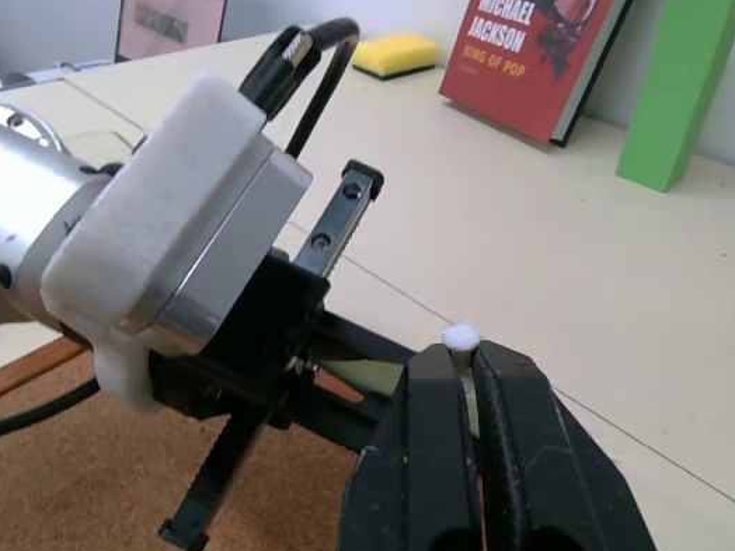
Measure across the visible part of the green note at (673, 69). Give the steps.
Real size ≈ 5.7 cm
Endpoints: (649, 61), (716, 86)
Size in pixels = √((716 - 649)² + (86 - 61)²) = 72 px
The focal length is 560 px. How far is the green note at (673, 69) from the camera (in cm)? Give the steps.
Depth = focal length · real size / size in pixels = 560 · 5.7 / 72 = 44.3 cm
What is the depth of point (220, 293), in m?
0.10
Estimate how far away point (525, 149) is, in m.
0.55
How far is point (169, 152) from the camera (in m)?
0.10
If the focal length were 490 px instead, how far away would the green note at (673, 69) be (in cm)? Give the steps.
Depth = focal length · real size / size in pixels = 490 · 5.7 / 72 = 38.8 cm
